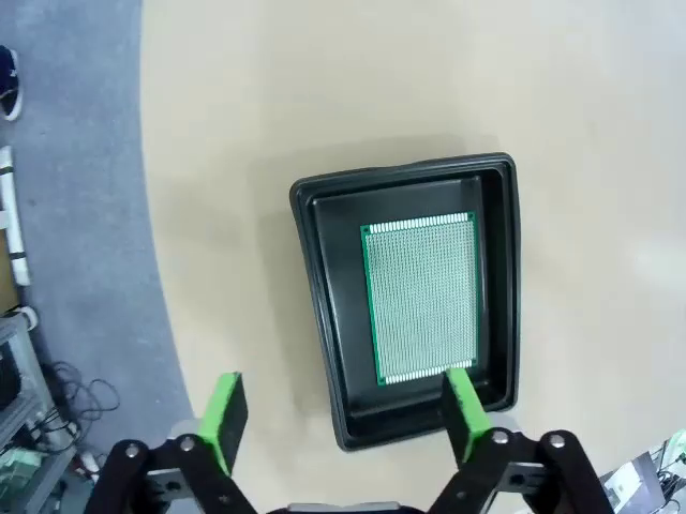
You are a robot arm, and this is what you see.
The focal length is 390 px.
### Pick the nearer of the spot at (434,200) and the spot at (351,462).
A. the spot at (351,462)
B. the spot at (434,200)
B. the spot at (434,200)

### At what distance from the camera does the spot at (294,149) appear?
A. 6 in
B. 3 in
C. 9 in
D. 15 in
C. 9 in

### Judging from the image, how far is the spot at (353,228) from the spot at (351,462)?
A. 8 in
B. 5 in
A. 8 in

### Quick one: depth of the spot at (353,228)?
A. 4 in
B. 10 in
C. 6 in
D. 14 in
B. 10 in

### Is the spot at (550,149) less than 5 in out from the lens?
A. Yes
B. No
B. No

